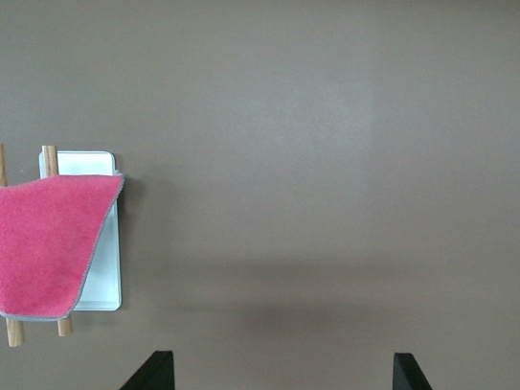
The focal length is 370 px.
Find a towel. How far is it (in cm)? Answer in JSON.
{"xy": [54, 215], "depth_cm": 44.7}
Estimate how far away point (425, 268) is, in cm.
57.0
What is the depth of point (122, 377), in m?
0.588
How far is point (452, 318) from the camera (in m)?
0.579
